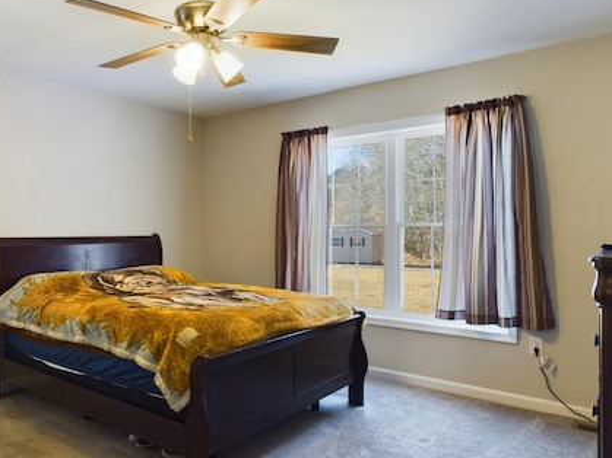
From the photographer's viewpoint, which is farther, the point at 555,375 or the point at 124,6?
the point at 555,375

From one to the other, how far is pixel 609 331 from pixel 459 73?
2923mm

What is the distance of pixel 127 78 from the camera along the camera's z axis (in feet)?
12.6

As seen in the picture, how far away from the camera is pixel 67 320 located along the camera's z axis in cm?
277

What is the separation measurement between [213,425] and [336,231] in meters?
2.54

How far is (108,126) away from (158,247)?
48.9 inches

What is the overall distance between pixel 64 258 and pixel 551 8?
3759 millimetres

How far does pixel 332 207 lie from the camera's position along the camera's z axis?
4.55 metres

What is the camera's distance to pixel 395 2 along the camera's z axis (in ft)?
9.09

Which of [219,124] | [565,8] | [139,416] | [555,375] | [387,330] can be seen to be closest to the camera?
[139,416]

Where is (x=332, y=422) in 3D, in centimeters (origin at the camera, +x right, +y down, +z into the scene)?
(16, 126, 319)

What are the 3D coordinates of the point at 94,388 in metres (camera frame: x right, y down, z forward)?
(-1.22, 0.92, 2.65)

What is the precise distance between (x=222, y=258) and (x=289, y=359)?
2542mm

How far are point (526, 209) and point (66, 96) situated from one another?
12.1 ft

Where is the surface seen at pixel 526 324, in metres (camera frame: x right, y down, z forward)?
(1.47, 0.65, 3.49)

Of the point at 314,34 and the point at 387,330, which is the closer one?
the point at 314,34

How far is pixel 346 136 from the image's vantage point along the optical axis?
4.40 metres

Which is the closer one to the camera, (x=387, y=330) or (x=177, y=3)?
(x=177, y=3)

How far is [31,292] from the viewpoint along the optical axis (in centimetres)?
322

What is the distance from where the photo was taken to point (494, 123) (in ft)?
12.0

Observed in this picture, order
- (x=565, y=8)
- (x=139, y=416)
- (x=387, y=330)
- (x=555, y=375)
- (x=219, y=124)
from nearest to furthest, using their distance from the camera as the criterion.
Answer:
(x=139, y=416) < (x=565, y=8) < (x=555, y=375) < (x=387, y=330) < (x=219, y=124)

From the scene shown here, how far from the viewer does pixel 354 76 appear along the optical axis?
4.05m

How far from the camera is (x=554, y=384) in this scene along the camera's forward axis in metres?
3.52
